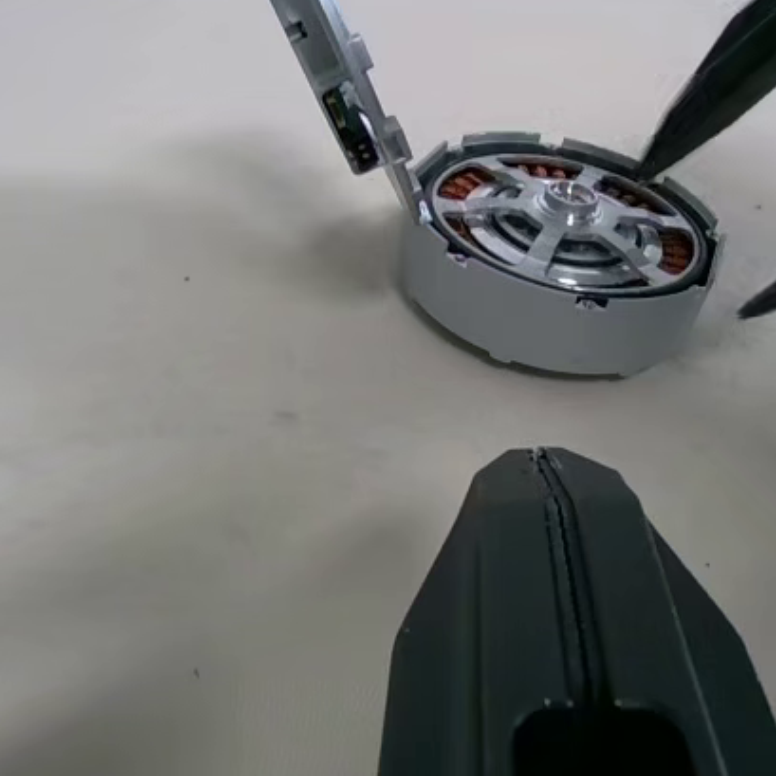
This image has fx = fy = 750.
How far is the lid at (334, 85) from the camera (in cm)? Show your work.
Physical size ≈ 1.3 cm
Edge pixels: (315, 94), (368, 70)
Apparent size = √((368 − 315)² + (94 − 70)²) = 58 px
Distance from the camera = focal length × physical size ÷ apparent size = 750 × 1.3 ÷ 58 = 16.8 cm
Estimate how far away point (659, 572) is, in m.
0.07
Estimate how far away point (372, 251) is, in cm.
23.0
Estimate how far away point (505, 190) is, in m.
0.22
